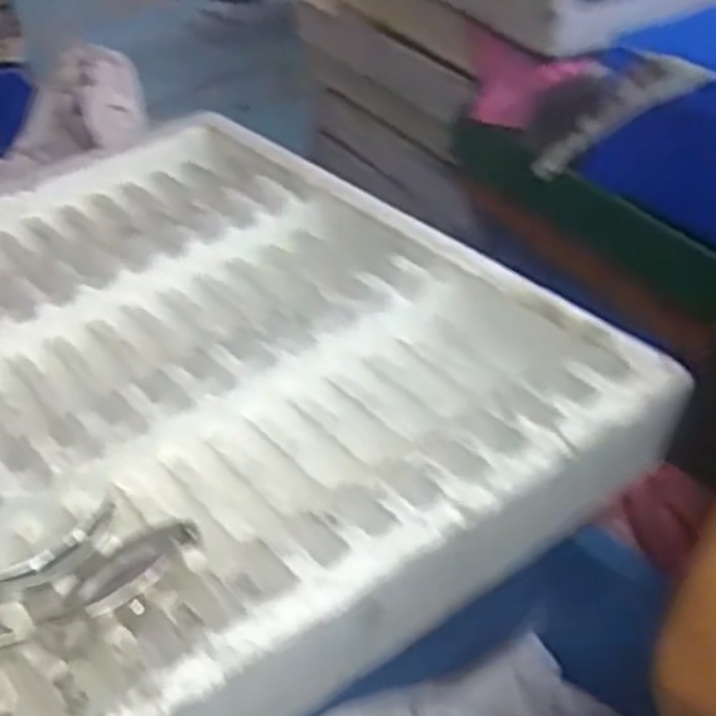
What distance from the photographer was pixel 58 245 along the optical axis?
2.521 feet

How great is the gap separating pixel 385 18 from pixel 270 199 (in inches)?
41.56

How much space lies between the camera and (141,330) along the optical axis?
66.3 centimetres

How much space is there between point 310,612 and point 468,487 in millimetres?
124

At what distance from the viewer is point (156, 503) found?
54.1 cm

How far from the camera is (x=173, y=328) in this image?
2.164 feet

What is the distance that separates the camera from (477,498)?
0.502 meters

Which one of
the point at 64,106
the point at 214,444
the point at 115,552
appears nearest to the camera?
the point at 115,552

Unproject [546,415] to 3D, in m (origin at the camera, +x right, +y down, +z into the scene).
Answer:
(0.113, 0.037, 0.564)

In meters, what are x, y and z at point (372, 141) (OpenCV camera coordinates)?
(0.020, -0.449, 1.912)

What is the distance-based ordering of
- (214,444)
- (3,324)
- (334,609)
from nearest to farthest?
(334,609)
(214,444)
(3,324)

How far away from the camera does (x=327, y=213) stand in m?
0.782

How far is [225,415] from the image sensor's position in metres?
0.577

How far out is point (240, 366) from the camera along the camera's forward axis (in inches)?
23.37

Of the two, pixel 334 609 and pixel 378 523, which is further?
pixel 378 523

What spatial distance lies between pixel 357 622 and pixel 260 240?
0.392 meters

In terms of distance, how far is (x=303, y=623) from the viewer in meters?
0.433

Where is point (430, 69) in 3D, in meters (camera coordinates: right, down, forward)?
(0.119, -0.513, 1.669)

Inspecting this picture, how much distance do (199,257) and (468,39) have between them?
0.995 m

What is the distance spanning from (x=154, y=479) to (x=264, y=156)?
37.8 centimetres

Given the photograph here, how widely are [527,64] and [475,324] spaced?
93.8 centimetres

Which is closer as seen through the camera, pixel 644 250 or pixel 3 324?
pixel 3 324

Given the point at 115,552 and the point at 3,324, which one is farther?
the point at 3,324
